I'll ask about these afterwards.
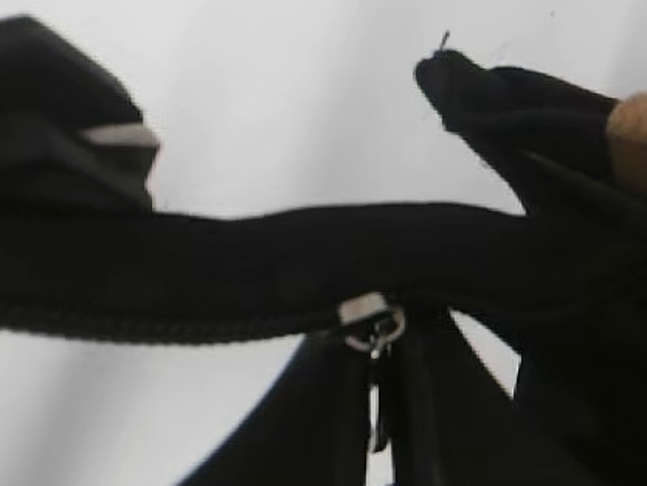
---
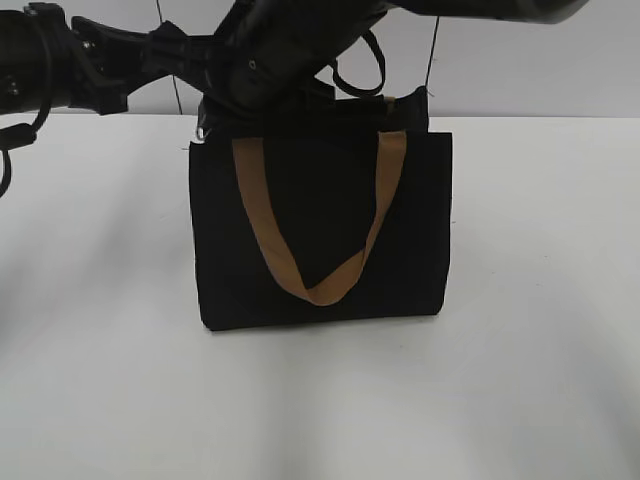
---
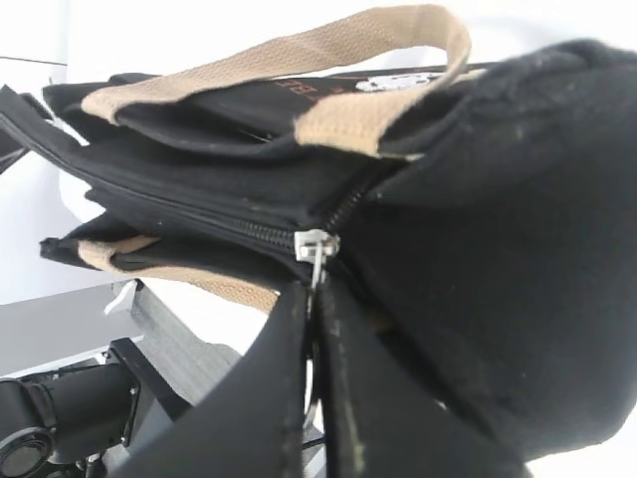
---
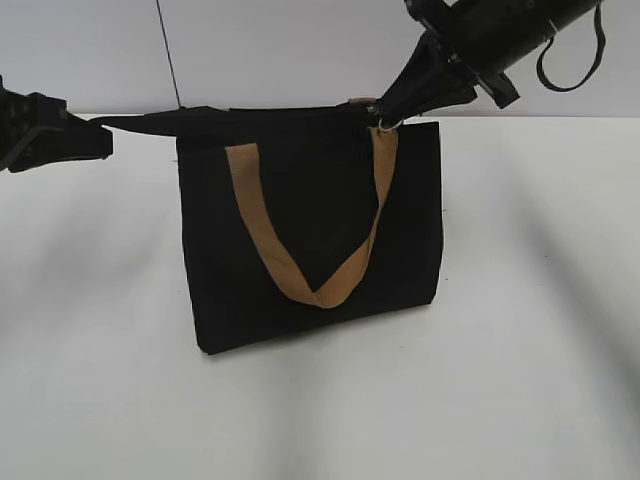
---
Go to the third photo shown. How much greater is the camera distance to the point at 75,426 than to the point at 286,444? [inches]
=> Just about 17 in.
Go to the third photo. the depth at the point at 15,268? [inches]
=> It's roughly 33 in from the lens.
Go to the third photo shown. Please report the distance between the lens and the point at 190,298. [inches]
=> Estimated at 22 in.
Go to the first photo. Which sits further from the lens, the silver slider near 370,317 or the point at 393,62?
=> I'd go with the point at 393,62.
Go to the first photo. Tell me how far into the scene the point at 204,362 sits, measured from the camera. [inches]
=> About 16 in.
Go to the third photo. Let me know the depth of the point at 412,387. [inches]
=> 3 in.
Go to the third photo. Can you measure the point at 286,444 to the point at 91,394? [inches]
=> roughly 21 in
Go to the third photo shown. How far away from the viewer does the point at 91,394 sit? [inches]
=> Close to 20 in.
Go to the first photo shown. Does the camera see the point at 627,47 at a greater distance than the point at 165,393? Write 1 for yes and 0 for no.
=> 0
